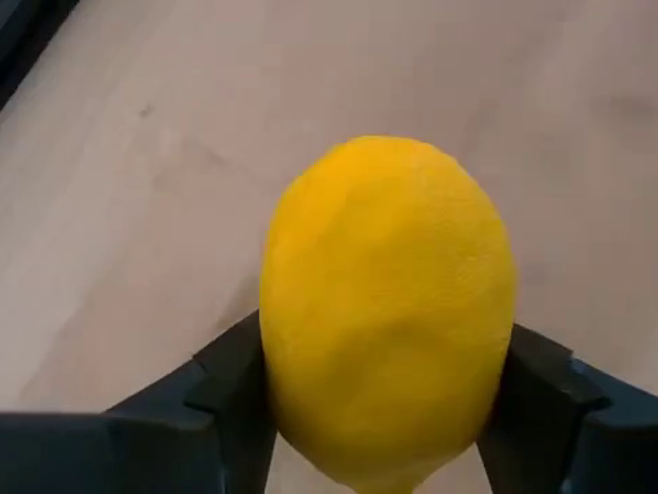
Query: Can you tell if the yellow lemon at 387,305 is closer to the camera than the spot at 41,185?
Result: yes
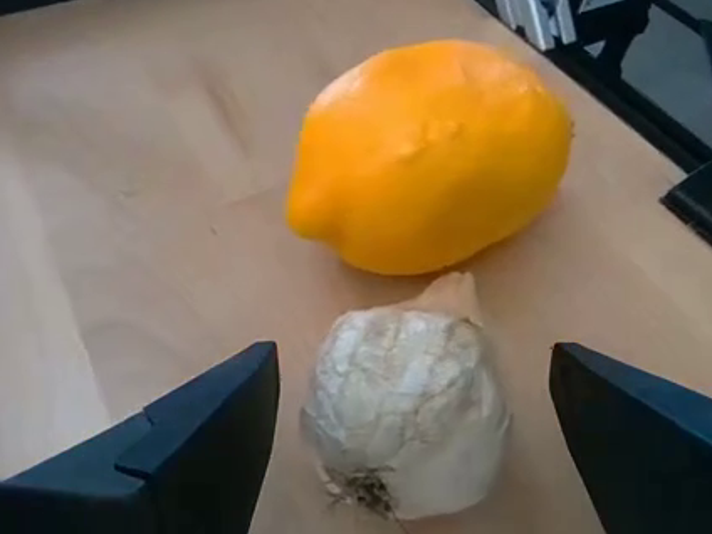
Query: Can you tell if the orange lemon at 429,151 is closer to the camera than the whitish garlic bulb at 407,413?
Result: no
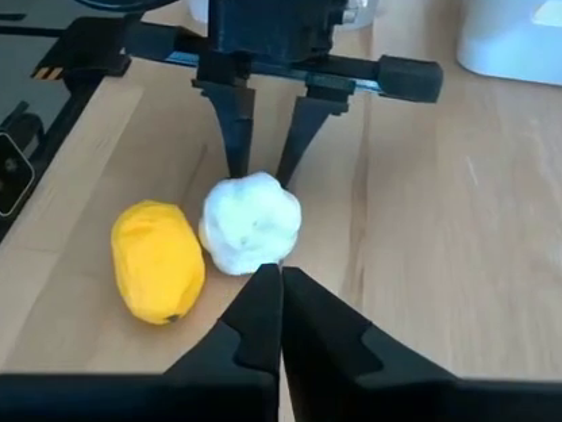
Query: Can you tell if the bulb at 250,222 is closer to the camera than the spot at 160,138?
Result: yes
